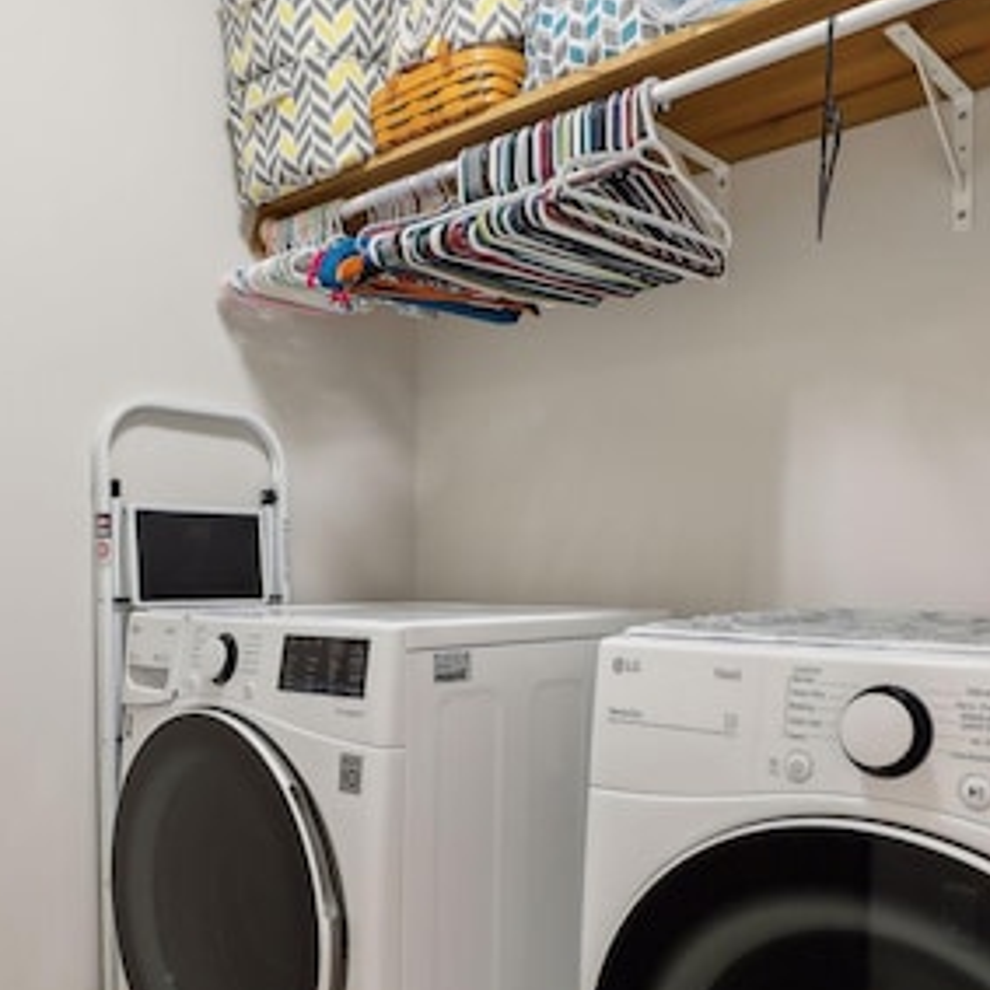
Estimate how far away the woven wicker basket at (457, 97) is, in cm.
168.0
